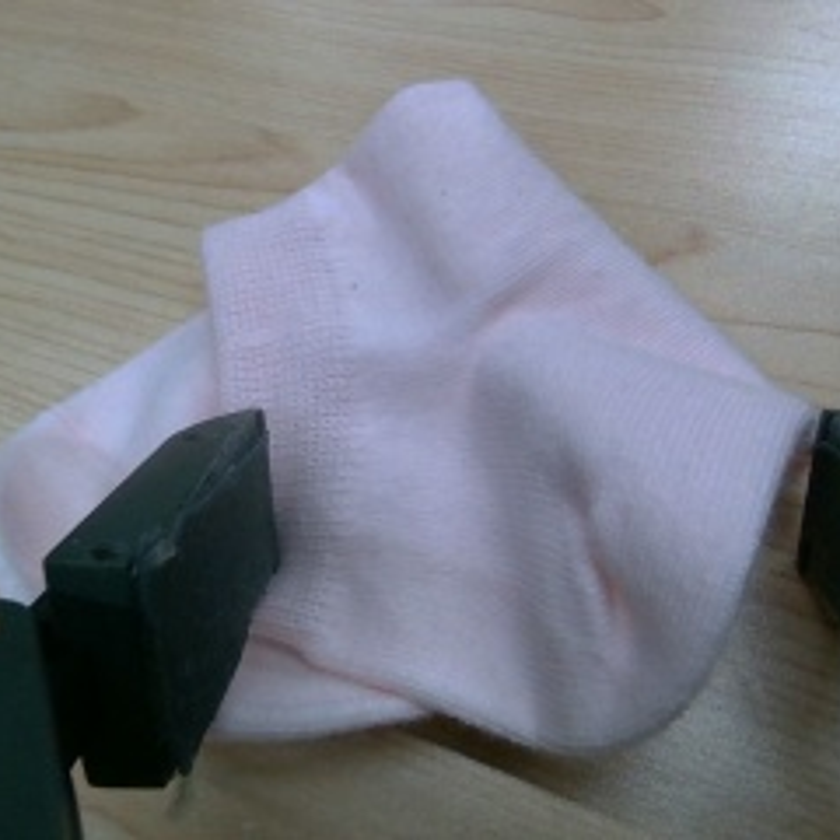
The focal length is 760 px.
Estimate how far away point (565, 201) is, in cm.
11.3
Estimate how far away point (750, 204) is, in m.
0.134
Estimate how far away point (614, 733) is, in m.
0.089
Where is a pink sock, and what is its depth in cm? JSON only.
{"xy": [533, 432], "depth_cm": 9.2}
